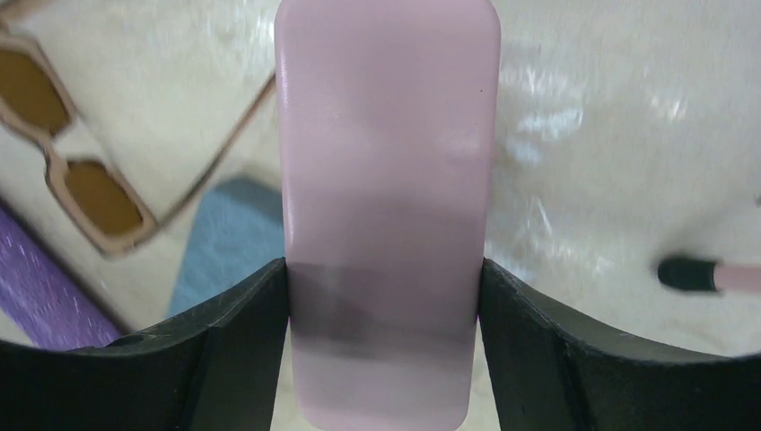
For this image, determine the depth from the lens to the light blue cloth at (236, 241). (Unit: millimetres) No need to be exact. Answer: 216
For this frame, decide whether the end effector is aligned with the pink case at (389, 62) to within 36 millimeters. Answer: No.
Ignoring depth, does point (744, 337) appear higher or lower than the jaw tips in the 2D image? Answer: Lower.
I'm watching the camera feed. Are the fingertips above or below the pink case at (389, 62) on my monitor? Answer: Below.
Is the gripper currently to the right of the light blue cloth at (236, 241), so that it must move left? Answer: Yes.
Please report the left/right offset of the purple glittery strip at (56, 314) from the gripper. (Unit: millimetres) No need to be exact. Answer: 230 left
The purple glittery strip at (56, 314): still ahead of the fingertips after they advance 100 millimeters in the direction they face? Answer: No.
